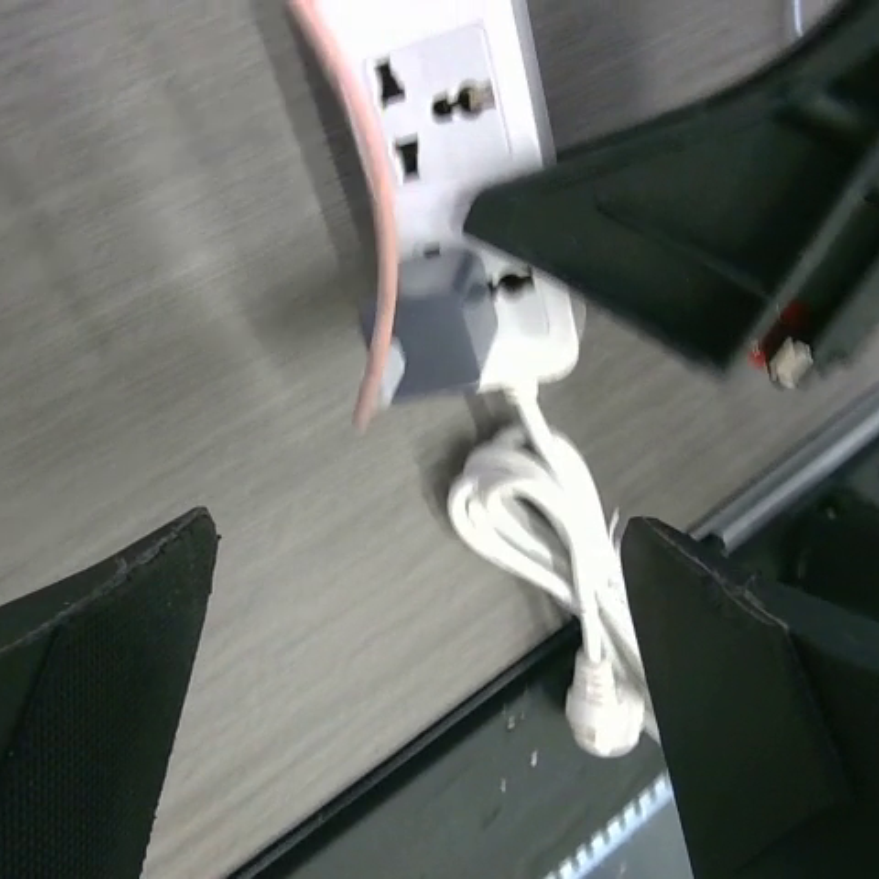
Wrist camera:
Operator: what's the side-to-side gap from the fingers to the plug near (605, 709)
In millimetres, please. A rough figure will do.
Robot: right by 71 mm
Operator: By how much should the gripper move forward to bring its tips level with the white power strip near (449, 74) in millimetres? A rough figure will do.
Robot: ~108 mm
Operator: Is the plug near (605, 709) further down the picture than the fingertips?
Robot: yes
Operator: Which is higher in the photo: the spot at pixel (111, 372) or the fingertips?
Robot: the spot at pixel (111, 372)
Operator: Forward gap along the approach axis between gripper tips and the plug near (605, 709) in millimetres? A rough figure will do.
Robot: ~23 mm
